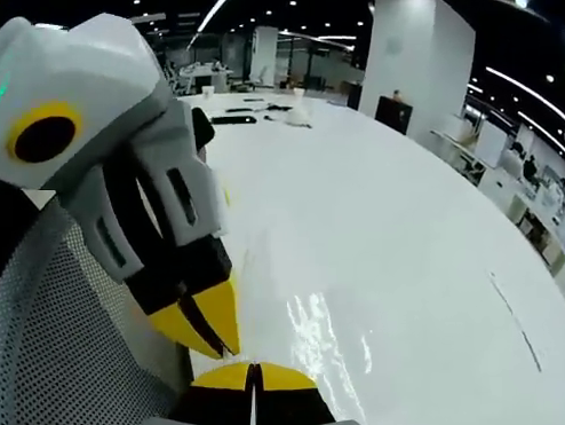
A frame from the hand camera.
camera depth of the white table located at (422, 227) (inches): 18.5
nearer the camera, the long glossy white tabletop located at (399, 284) or the point at (211, 101): long glossy white tabletop located at (399, 284)
nearest pick (the point at (248, 239), the point at (153, 189)): point at (153, 189)
3D distance between the white table located at (422, 227) and the long glossy white tabletop located at (399, 284) (inches): 8.3
range the point at (368, 57) to the point at (153, 189) (inches): 129.3
the point at (416, 399) observed depth (inches): 7.2
camera depth of the point at (368, 57) (inches): 96.6
range the point at (211, 101) to the point at (79, 158) (inches): 49.1
